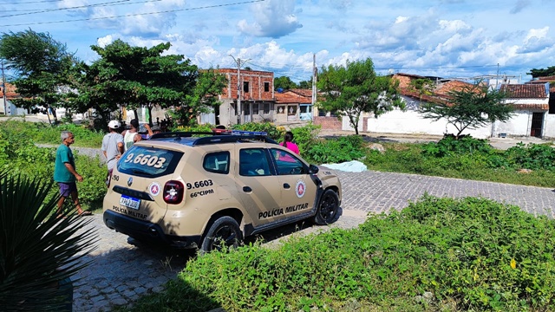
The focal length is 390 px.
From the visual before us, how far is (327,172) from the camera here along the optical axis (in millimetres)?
7641

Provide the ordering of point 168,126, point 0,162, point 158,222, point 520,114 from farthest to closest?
point 520,114
point 168,126
point 0,162
point 158,222

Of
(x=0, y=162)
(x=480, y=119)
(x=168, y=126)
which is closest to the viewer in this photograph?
(x=0, y=162)

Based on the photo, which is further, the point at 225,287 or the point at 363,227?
the point at 363,227

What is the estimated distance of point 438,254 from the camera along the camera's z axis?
4277 millimetres

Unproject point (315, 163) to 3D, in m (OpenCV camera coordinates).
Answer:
(1.47, 0.29, 15.21)

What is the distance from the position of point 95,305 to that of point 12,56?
32.3m

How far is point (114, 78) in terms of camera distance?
24.4 m

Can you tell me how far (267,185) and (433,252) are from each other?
2.51m

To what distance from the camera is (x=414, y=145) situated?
65.8 ft

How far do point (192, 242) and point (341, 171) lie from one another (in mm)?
9487

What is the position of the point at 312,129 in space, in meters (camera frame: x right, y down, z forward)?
(1.52, -1.14, 16.89)

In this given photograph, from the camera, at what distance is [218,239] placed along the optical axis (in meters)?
5.08

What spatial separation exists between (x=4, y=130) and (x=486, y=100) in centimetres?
2147

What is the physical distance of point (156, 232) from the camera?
4789 mm

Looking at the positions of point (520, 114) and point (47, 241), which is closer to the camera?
point (47, 241)

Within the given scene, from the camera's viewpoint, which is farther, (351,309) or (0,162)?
(0,162)

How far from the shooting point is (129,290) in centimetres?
452

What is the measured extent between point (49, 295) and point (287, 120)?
55573mm

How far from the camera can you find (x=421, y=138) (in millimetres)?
35531

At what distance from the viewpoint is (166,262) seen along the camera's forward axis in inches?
207

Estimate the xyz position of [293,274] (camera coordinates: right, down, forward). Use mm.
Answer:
(170, 1255, 4145)

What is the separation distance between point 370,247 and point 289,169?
235cm
